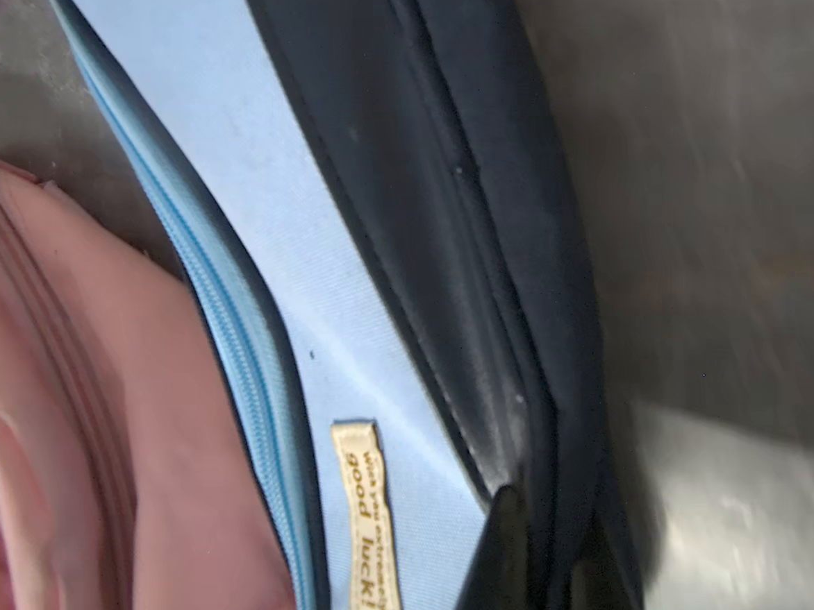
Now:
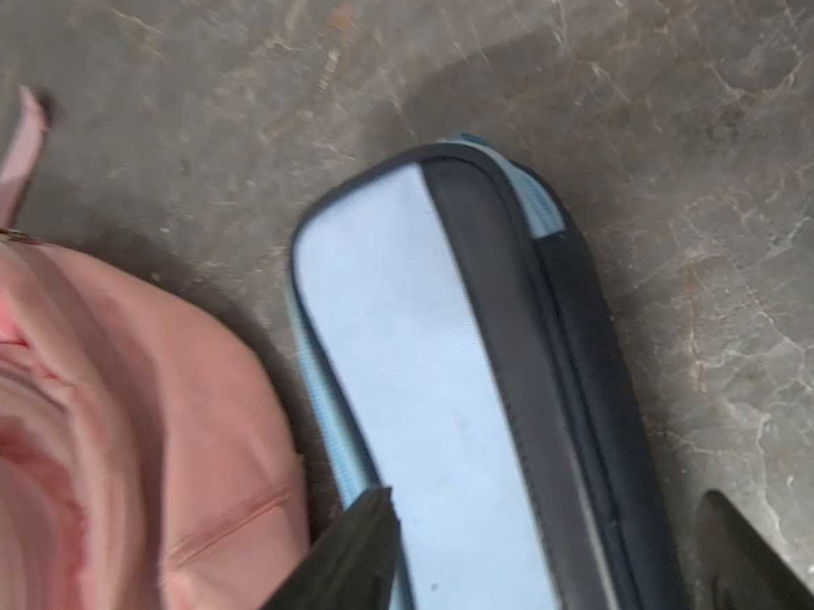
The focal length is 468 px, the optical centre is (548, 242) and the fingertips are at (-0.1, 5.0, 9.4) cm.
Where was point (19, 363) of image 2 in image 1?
out of view
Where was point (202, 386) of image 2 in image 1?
[190, 425]
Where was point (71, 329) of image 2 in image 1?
[16, 307]
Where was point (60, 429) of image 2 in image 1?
out of view
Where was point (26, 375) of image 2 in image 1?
out of view
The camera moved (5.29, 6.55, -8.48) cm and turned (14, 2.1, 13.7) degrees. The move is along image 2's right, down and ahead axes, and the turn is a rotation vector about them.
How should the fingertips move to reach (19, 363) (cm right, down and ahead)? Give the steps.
In image 1: out of view, so can't triangulate
Depth by eye ≈ 20.9 cm
Right of the camera ≈ -23.7 cm
Down from the camera ≈ 5.1 cm
Offset = (right, down, depth) - fingertips = (-23.7, 5.1, 20.9) - (-0.1, 5.0, 9.4) = (-23.6, 0.1, 11.5) cm
Is that point where the fingertips would close? no
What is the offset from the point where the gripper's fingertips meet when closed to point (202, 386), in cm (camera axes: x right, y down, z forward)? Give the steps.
In image 1: (190, 425)
Lens distortion: small
Without the rotation = (190, 425) rotated by (-14, -2.1, -13.7) degrees = (177, 687)
Parallax in y = 687 - 386 = 301 px
Pixels from centre = 687 - 242 = 445 px
Depth = (focal length × move down - pixels from centre × move ahead) / parallax = (468 × 6.55 - 445 × (-8.48)) / 301 = (3065.4 - (-3773.6)) / 301 = 6839 / 301 = 22.7 cm
Right of the camera ≈ -16.8 cm
Down from the camera ≈ 6.5 cm
Offset = (right, down, depth) - fingertips = (-16.8, 6.5, 22.7) - (-0.1, 5.0, 9.4) = (-16.7, 1.5, 13.3) cm
Is that point where the fingertips would close? no
